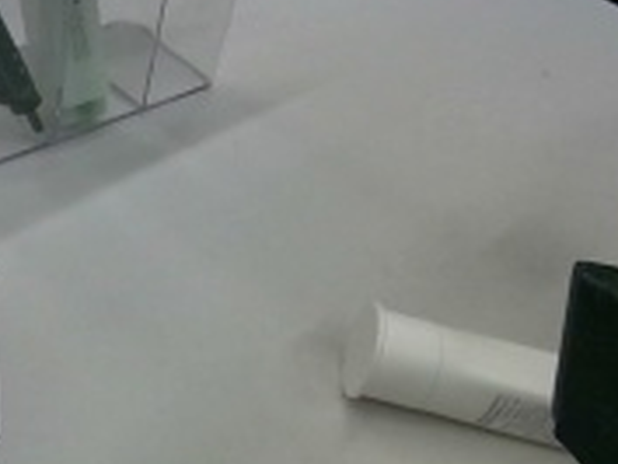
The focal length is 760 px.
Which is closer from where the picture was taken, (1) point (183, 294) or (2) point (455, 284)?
(1) point (183, 294)

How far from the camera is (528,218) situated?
12.13 inches

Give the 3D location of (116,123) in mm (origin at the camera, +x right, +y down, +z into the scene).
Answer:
(-71, -40, 275)

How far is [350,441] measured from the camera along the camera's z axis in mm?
201

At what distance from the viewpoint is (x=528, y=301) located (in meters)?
0.269

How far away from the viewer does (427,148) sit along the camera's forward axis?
1.073 ft

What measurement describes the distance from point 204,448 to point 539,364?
0.093 metres

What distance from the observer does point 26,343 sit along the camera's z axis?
0.625 feet

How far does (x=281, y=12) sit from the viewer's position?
386 millimetres

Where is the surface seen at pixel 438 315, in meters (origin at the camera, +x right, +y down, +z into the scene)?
(0.041, 0.027, 0.250)

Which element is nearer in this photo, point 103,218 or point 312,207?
point 103,218

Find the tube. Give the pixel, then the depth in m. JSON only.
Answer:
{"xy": [452, 368], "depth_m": 0.202}

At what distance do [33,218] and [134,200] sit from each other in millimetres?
35

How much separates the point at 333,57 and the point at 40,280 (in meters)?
0.204

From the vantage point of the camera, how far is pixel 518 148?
13.76 inches

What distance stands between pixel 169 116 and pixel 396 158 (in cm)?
9.3

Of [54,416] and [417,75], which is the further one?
[417,75]

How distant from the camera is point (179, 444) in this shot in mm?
183
